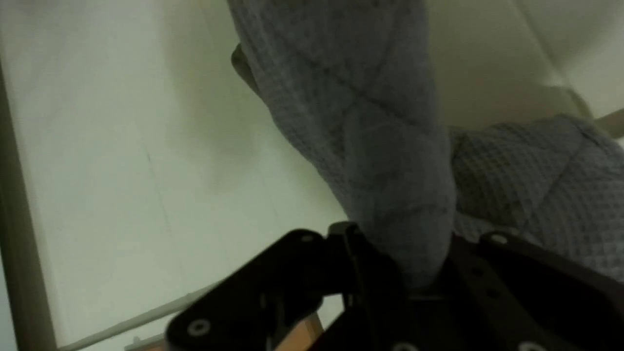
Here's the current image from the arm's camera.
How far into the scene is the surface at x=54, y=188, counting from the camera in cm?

60.7

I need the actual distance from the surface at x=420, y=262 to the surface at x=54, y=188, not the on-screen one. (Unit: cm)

68.7

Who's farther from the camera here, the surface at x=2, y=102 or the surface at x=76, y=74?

surface at x=2, y=102

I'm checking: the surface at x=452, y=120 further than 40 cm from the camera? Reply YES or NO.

NO

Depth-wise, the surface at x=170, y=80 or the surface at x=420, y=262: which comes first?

surface at x=420, y=262

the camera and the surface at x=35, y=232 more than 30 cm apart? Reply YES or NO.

YES

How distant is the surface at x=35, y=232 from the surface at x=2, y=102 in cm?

28.4

